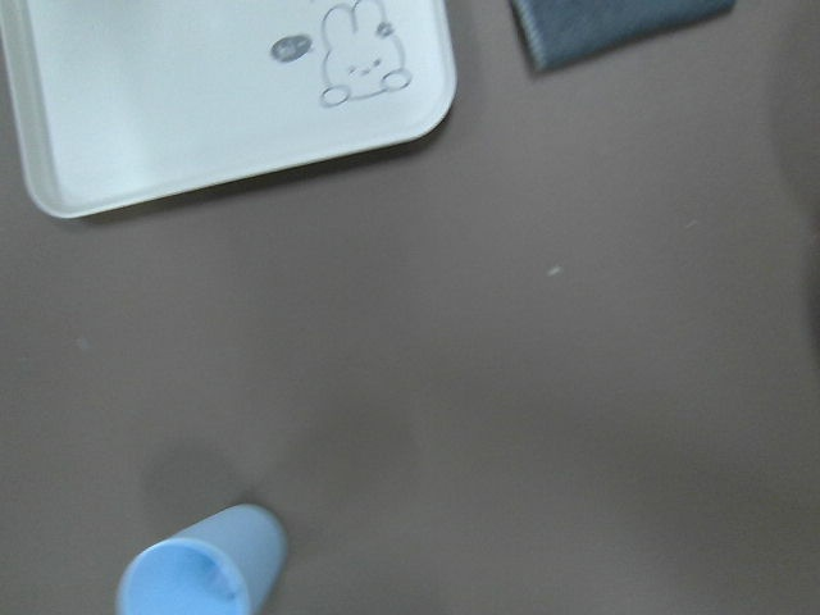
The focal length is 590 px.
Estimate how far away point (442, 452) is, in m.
0.39
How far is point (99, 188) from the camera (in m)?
0.42
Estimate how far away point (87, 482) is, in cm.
43.0
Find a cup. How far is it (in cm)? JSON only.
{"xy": [197, 560], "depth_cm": 39.3}
